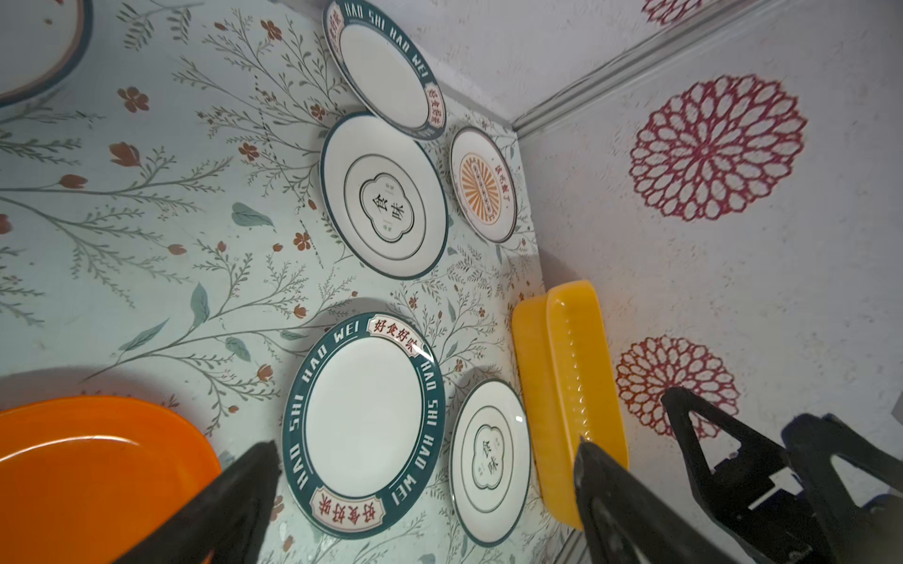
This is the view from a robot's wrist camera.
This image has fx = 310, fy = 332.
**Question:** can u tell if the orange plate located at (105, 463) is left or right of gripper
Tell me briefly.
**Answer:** For the orange plate located at (105, 463), it's left.

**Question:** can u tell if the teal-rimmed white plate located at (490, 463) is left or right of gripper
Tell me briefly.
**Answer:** For the teal-rimmed white plate located at (490, 463), it's right.

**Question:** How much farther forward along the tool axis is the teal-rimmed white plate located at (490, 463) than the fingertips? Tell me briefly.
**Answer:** Still 21.2 centimeters.

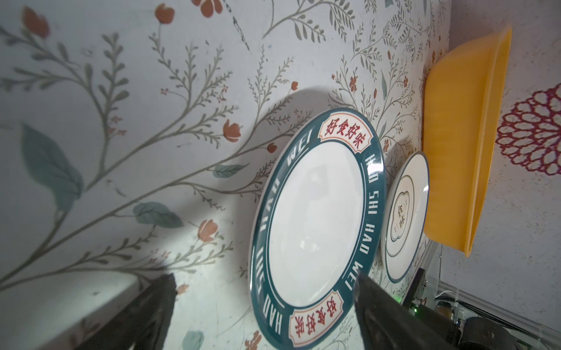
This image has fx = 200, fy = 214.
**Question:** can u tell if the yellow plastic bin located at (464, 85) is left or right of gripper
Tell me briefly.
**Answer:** For the yellow plastic bin, it's right.

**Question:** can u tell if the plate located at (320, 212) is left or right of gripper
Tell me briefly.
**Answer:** For the plate located at (320, 212), it's right.

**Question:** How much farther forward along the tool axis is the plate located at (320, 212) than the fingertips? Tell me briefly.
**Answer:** Still 7.9 centimeters.

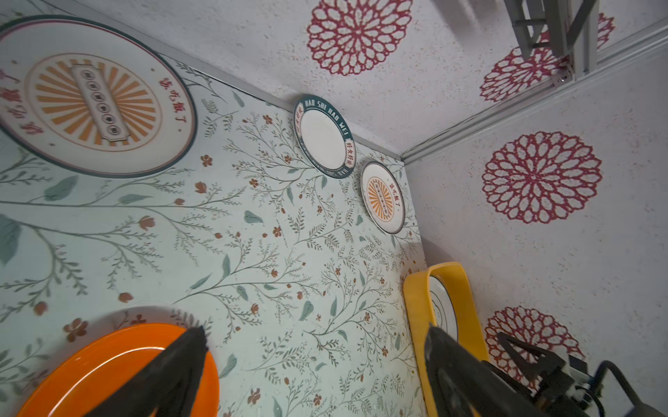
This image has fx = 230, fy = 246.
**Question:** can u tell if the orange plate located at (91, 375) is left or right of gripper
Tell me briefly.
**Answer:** For the orange plate, it's left.

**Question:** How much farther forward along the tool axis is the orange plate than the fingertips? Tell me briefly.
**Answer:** Still 5.9 centimeters.

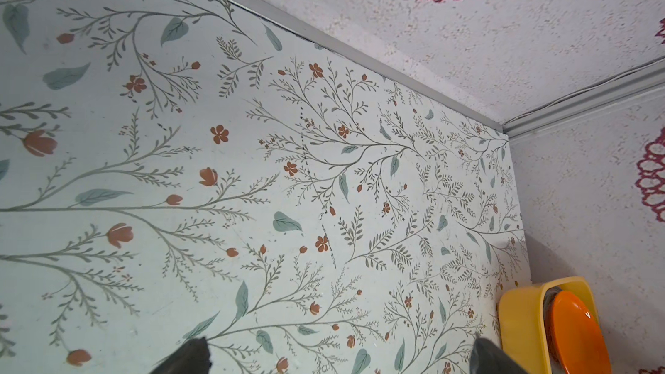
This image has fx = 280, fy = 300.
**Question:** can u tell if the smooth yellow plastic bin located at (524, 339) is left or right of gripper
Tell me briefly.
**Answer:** For the smooth yellow plastic bin, it's right.

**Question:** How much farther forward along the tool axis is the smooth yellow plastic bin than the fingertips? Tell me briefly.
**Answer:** Still 21.3 centimeters.

